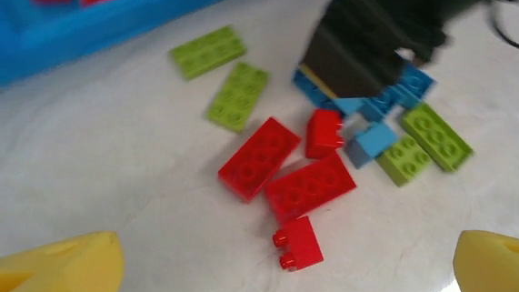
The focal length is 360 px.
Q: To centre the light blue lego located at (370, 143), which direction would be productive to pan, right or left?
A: right
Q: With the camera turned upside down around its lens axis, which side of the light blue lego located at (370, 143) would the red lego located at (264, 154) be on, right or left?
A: right
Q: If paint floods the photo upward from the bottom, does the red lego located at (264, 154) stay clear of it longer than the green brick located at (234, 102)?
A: no
